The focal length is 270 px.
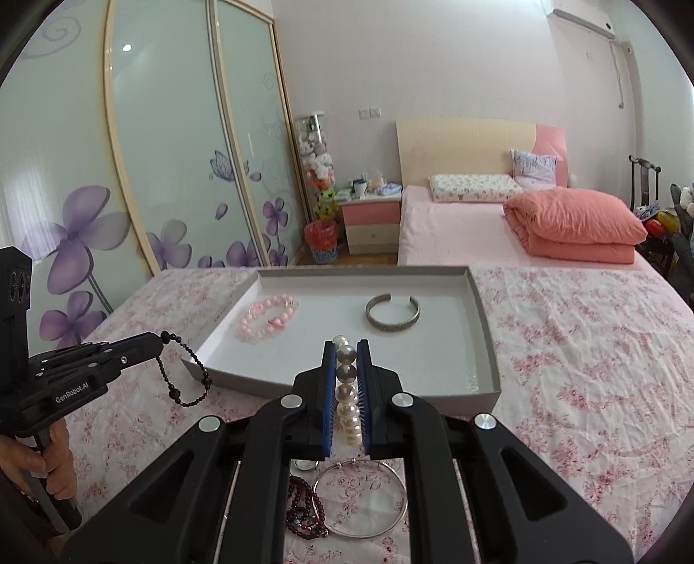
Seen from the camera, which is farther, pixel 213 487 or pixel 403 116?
pixel 403 116

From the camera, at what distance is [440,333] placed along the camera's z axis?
286mm

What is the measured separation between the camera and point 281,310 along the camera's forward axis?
14.56 inches

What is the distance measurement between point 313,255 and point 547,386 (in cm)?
201.1

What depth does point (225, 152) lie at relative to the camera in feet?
4.32

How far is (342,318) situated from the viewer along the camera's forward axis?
0.34 metres

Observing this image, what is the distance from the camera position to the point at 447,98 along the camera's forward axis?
5.359 ft

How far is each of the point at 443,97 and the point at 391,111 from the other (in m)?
0.44

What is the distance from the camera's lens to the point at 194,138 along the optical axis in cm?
107.4

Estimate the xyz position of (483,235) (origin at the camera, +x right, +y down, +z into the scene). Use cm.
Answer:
(66.6, -22.5, 116.8)

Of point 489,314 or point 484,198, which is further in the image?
point 484,198

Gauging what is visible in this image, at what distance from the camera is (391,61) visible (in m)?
1.57

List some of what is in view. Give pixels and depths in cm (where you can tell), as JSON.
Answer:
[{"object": "black bead bracelet", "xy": [184, 373]}, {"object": "dark red bead bracelet", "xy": [304, 512]}, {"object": "gray tray", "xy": [486, 347], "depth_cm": 23.1}, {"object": "thin silver bangle", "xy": [362, 499]}]

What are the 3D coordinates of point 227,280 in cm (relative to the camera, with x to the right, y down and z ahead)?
(-23.2, -0.3, 48.9)

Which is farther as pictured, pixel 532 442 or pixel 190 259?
pixel 190 259

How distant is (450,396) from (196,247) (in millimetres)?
1319

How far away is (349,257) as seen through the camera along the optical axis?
212.8cm

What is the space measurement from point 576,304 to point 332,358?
36.6 cm
